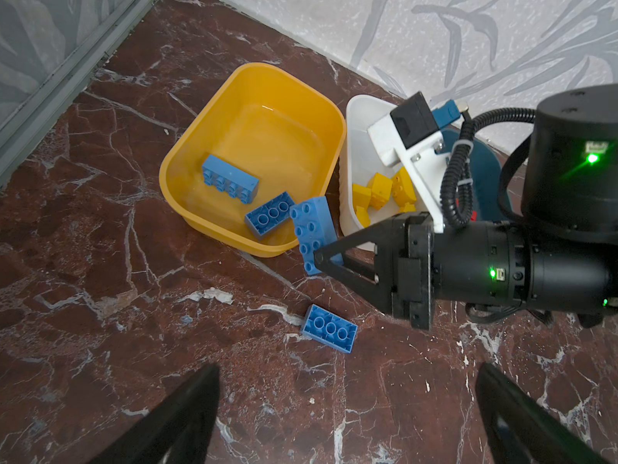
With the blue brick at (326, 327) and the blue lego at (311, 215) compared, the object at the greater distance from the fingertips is the blue brick.
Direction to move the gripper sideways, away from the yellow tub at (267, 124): right.
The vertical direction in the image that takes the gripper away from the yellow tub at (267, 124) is down.
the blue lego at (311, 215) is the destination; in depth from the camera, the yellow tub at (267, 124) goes closer
